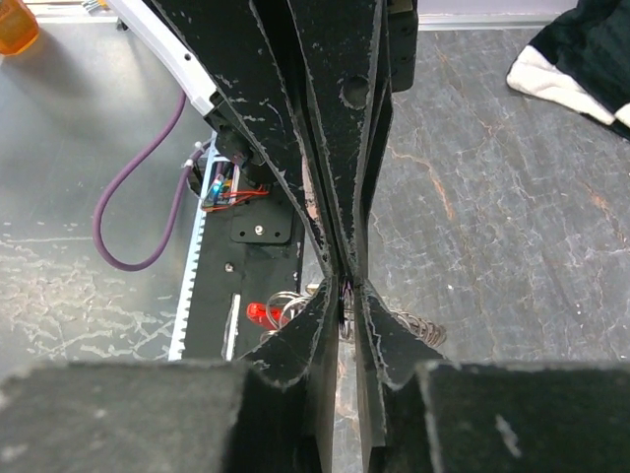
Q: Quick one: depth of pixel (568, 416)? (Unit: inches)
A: ~1.2 in.
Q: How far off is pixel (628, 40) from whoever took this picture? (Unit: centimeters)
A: ~43.9 cm.
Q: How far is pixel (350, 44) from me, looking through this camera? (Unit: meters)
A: ~0.102 m.
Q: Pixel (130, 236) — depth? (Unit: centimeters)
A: ~51.4 cm.
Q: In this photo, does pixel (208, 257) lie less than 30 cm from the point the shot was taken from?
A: No.
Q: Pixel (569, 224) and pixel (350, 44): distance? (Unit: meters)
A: ~0.442 m.
